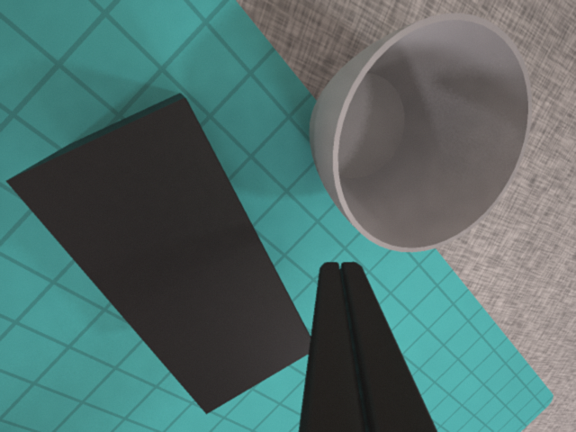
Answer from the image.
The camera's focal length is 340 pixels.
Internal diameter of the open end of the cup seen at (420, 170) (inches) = 3.4
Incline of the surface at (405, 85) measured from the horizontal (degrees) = 70
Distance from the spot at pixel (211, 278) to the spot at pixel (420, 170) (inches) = 5.0
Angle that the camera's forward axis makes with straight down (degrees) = 27
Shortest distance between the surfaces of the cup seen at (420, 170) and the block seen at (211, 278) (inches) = 1.3
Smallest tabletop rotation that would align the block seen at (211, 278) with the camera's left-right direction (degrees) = 67
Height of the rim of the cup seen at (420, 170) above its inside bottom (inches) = 2.5
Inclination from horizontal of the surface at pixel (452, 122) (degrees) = 75
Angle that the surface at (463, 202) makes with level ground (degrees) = 82
